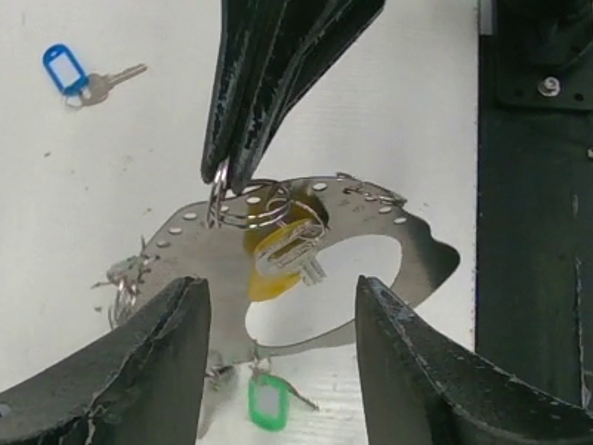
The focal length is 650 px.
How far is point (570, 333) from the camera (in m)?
0.385
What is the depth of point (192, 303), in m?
0.125
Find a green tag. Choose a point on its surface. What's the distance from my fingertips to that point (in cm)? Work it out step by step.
Where the fingertips would meet: pixel (280, 292), depth: about 14.9 cm
Green tag: pixel (266, 388), depth: about 37.9 cm
Ahead = object depth - fingertip depth = 37.9 - 14.9 = 23.0 cm
Right of the fingertips: about -1.1 cm
Down from the fingertips: about 8.5 cm
Straight-line distance = sqrt(ahead^2 + right^2 + down^2) = sqrt(23.0^2 + (-1.1)^2 + 8.5^2) = 24.5 cm
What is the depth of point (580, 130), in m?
0.436
